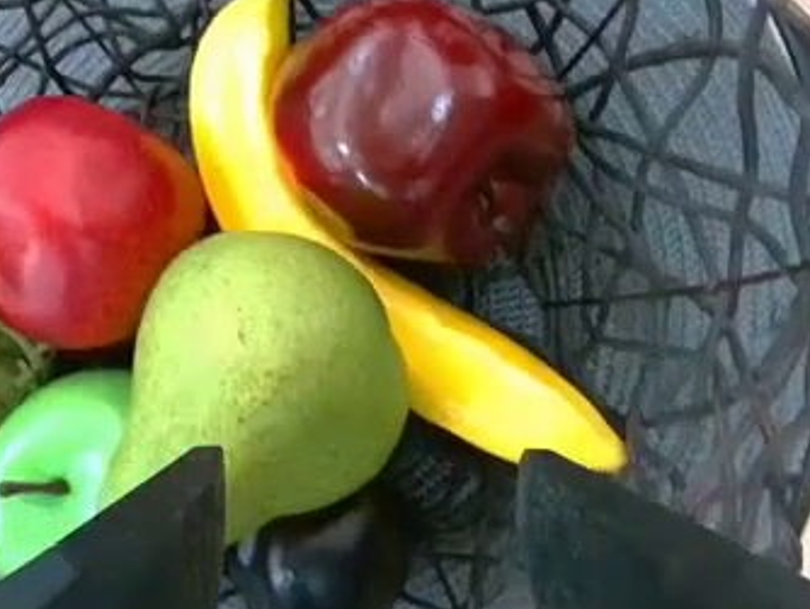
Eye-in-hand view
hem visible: No.
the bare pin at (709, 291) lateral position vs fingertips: No bare pin visible.
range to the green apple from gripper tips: 0.142 m.
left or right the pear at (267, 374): Left.
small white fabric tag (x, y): No small white fabric tag in view.
